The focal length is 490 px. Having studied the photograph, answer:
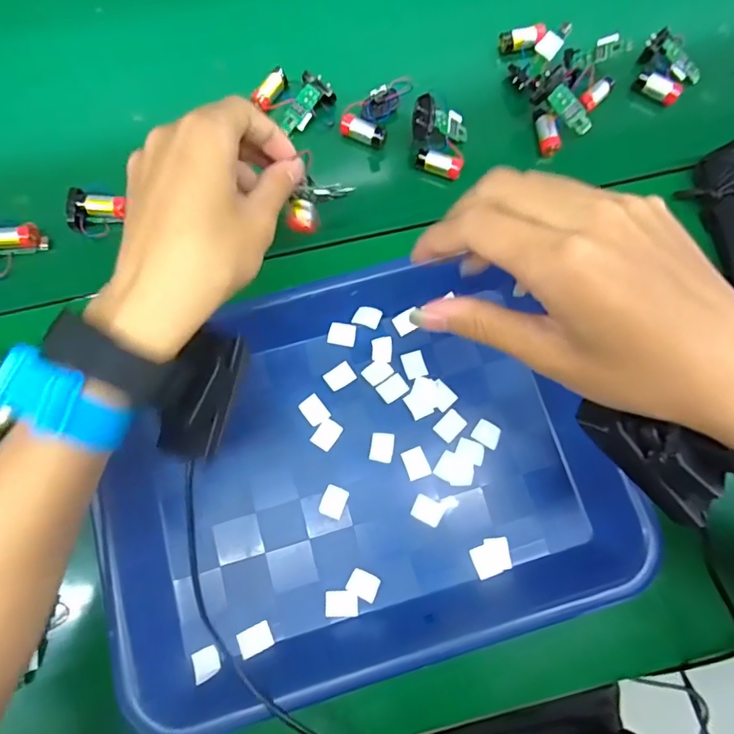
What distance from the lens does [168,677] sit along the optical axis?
296 millimetres

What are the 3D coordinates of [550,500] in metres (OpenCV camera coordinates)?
(0.128, 0.094, 0.344)

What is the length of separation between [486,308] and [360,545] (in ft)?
0.65

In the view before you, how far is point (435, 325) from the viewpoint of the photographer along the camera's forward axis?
22.2cm

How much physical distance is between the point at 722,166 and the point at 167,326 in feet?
1.41

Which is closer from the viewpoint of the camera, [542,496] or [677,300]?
[677,300]

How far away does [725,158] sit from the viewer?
0.39m

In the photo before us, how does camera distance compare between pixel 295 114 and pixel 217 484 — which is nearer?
pixel 217 484

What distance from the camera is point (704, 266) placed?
0.626 ft

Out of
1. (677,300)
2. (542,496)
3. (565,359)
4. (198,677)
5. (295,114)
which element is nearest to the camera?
(677,300)

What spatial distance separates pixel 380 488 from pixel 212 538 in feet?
0.39

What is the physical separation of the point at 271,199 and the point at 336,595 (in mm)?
250

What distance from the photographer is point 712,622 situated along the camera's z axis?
12.66 inches

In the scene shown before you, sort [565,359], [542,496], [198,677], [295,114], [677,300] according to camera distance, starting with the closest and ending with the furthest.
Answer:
[677,300] < [565,359] < [198,677] < [542,496] < [295,114]

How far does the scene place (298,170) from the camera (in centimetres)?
28.7

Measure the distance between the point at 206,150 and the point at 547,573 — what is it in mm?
330

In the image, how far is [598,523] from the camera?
1.094ft

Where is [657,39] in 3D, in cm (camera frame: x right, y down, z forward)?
(24.8, -27.9, 41.9)

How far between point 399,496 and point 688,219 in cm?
32.9

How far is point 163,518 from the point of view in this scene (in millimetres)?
323

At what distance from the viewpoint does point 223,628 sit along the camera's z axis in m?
0.32

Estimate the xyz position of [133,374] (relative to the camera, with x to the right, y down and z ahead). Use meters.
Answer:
(-0.099, 0.003, 0.209)

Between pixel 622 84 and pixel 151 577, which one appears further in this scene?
pixel 622 84
